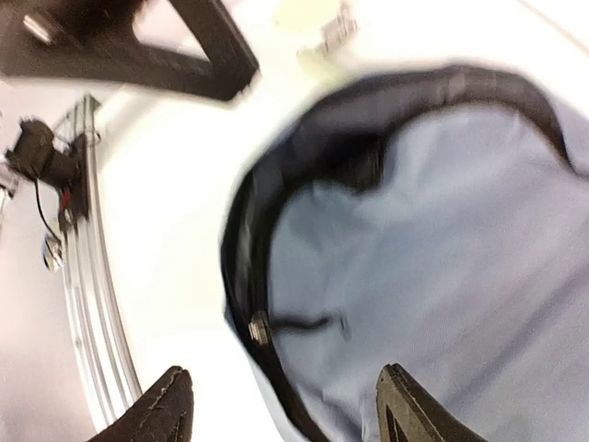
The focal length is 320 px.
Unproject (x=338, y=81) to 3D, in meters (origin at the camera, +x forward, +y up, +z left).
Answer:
(0.334, 0.159, -0.057)

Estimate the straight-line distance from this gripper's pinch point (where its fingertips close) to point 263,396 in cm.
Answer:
20.0

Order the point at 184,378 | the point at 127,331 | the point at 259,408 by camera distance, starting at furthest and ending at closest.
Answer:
the point at 127,331, the point at 259,408, the point at 184,378

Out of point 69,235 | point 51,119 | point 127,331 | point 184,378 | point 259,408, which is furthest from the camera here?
point 51,119

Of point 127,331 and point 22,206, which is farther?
point 22,206

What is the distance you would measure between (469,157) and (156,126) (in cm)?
41.9

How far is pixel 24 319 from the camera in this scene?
0.411m

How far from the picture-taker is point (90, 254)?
39.1 centimetres

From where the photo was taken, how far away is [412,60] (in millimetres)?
331

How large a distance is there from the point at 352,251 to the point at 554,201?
17.0cm

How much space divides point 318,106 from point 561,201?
201 millimetres

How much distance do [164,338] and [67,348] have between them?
184 mm

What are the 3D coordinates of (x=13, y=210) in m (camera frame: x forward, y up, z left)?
(0.547, 0.026, 0.640)

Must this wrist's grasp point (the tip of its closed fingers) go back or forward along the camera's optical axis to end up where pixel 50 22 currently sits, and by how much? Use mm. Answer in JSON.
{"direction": "back", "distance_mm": 30}

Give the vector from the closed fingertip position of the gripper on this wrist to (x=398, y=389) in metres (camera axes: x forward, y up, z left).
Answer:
(-0.014, 0.003, -0.030)

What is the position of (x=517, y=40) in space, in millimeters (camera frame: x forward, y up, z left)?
(292, 238, -301)

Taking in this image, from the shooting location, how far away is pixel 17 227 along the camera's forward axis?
510 millimetres

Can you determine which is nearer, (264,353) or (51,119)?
(264,353)

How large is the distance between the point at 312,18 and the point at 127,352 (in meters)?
0.499

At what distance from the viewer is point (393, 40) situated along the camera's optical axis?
351 mm

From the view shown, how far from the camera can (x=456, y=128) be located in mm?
233

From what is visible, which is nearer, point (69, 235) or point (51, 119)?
point (69, 235)

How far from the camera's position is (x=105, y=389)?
1.009 feet

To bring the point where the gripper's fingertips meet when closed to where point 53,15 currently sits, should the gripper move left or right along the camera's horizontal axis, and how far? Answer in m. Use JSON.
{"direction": "left", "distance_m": 0.073}

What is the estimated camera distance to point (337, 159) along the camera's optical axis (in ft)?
0.802

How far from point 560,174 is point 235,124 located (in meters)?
0.356

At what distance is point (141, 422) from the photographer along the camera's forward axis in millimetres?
60
